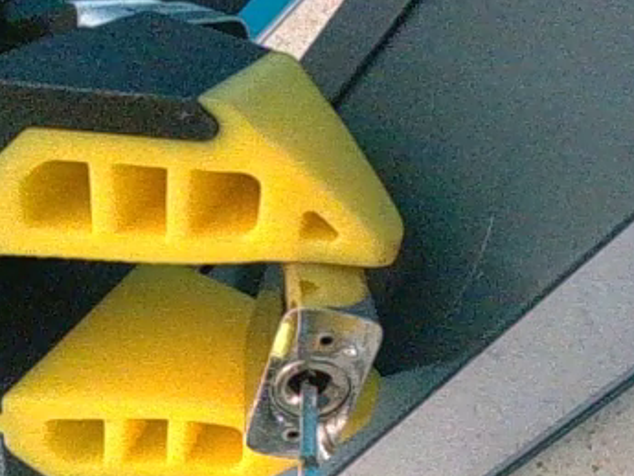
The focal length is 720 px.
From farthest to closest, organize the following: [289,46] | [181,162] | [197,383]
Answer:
1. [289,46]
2. [197,383]
3. [181,162]

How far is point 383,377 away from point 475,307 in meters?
0.023

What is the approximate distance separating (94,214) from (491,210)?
0.208ft

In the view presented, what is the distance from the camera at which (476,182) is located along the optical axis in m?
0.123

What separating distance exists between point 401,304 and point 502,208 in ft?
0.083

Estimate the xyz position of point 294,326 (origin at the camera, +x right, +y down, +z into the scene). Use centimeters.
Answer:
(-0.3, 1.3, 10.5)

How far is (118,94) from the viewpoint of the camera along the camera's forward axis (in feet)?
0.307

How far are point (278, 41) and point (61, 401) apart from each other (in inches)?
19.46

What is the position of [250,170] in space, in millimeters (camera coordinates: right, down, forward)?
(-9, -9, 101)

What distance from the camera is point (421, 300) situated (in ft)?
0.420

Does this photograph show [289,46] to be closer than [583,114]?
No

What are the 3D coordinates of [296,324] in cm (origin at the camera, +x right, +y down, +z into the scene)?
(-0.3, 1.3, 10.5)

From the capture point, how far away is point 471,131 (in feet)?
0.407

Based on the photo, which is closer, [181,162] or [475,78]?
[181,162]

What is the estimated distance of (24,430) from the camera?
0.377 feet

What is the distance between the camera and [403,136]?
13.3 cm

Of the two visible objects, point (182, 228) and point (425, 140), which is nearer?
point (182, 228)

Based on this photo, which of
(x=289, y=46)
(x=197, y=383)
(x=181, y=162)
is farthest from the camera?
(x=289, y=46)

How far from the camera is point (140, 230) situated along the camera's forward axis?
0.103 m

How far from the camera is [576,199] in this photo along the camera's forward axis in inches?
4.37

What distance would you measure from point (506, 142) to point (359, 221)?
30 millimetres

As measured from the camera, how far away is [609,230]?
108 millimetres
